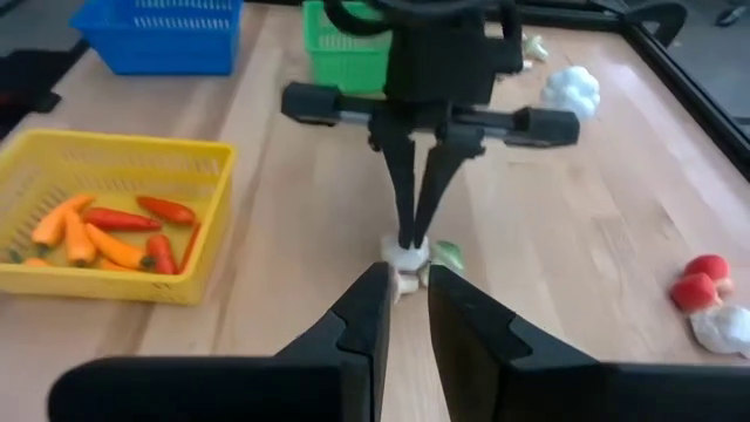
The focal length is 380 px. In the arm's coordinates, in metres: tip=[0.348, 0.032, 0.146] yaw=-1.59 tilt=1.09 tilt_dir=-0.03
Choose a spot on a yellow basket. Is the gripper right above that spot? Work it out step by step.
Yellow basket: at (59, 163)
Spot straight below the gripper: (385, 416)
Gap right in the picture ≈ -0.244 m
Gap up in the picture ≈ 0.152 m
Picture right, in the arm's axes = (cos(yaw), sin(yaw)) = (cos(-1.59), sin(-1.59)) = (-0.019, -1.000)
Picture up, in the arm's axes = (-sin(yaw), cos(yaw)) = (1.000, -0.019)
Move = gap right × picture right + gap up × picture up = -0.244 × (-0.019, -1.000) + 0.152 × (1.000, -0.019) = (0.157, 0.241) m
New position = tip + move = (0.348, 0.032) + (0.157, 0.241) = (0.505, 0.273) m
Distance to move = √(0.157² + 0.241²) = 0.288 m
Lined up (within 0.02 m)? 0.288 ≥ 0.02, so no
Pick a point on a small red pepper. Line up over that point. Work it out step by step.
Small red pepper: at (168, 210)
Spot straight below the gripper: (385, 416)
Gap right in the picture ≈ -0.165 m
Gap up in the picture ≈ 0.131 m
Picture right, in the arm's axes = (cos(yaw), sin(yaw)) = (cos(-1.59), sin(-1.59)) = (-0.019, -1.000)
Picture up, in the arm's axes = (-sin(yaw), cos(yaw)) = (1.000, -0.019)
Move = gap right × picture right + gap up × picture up = -0.165 × (-0.019, -1.000) + 0.131 × (1.000, -0.019) = (0.134, 0.163) m
New position = tip + move = (0.348, 0.032) + (0.134, 0.163) = (0.482, 0.195) m
Distance to move = √(0.134² + 0.163²) = 0.211 m
Already lined up (within 0.02 m)? 0.211 ≥ 0.02, so no
